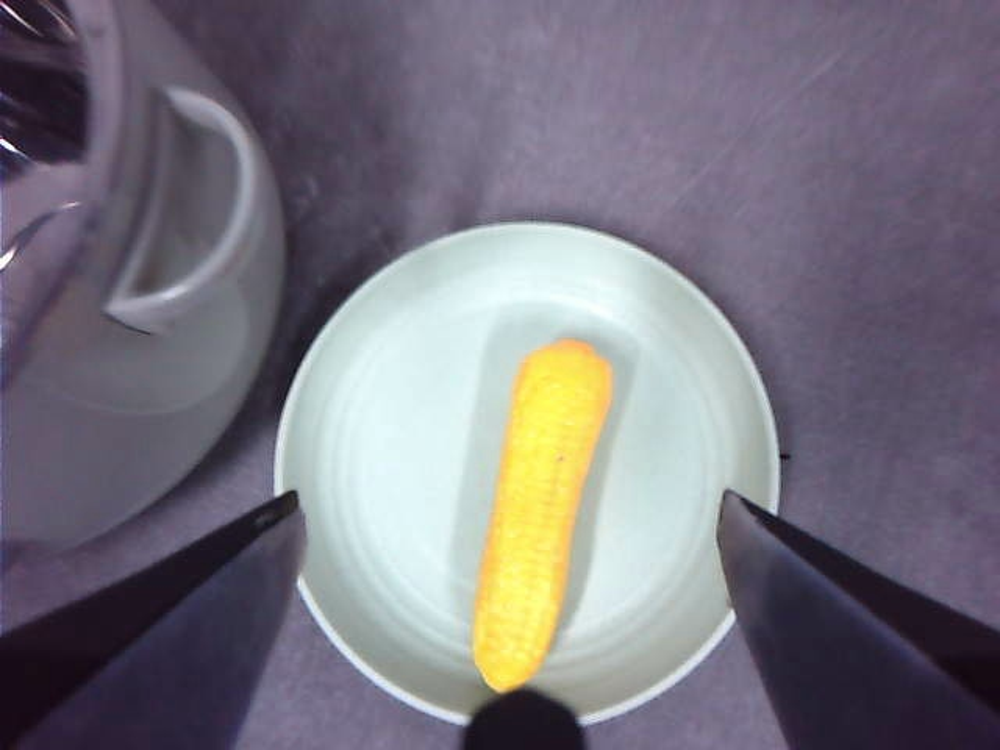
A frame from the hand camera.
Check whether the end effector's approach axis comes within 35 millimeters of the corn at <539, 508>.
No
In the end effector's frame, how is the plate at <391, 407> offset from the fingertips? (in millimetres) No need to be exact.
It's 54 millimeters to the left, 56 millimeters down and 173 millimeters forward.
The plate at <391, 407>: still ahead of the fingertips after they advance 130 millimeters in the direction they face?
Yes
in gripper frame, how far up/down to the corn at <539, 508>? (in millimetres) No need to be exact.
In gripper coordinates, the vertical correction needed to align with the corn at <539, 508> is 71 millimeters down.
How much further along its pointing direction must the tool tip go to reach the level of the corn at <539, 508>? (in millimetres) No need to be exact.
112 millimeters ahead.
